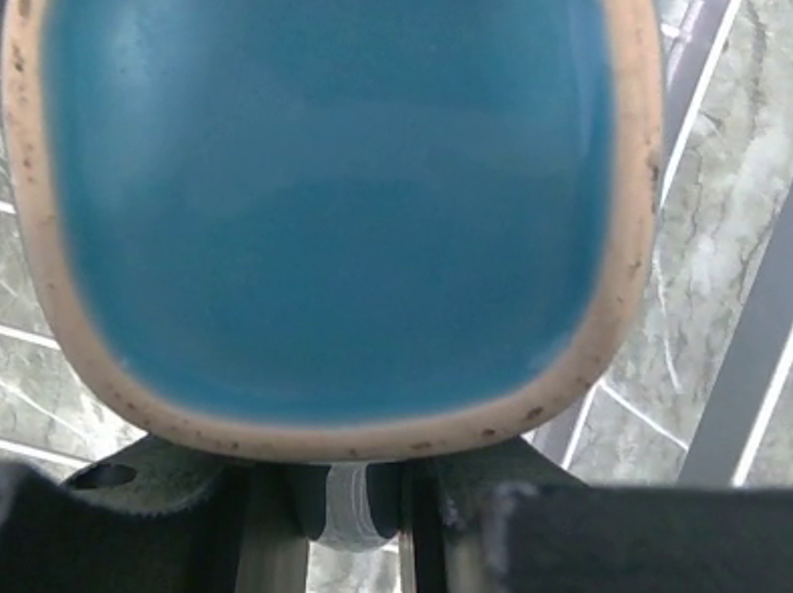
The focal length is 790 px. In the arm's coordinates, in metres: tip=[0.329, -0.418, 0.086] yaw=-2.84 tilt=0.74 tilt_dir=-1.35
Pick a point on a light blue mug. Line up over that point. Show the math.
Light blue mug: at (335, 71)
Where the gripper would land: (354, 270)
Error right in the picture ~ -0.004 m
Error up in the picture ~ 0.044 m
Picture right, in the arm's axes = (cos(yaw), sin(yaw)) = (cos(-2.84), sin(-2.84)) = (-0.955, -0.297)
Picture up, in the arm's axes = (-sin(yaw), cos(yaw)) = (0.297, -0.955)
Move = error right * picture right + error up * picture up = -0.004 * (-0.955, -0.297) + 0.044 * (0.297, -0.955) = (0.017, -0.041) m
New position = tip + move = (0.329, -0.418) + (0.017, -0.041) = (0.346, -0.459) m
Length of the move = sqrt(0.017**2 + (-0.041)**2) = 0.044 m
Already lined up (within 0.02 m)? 0.044 >= 0.02, so no
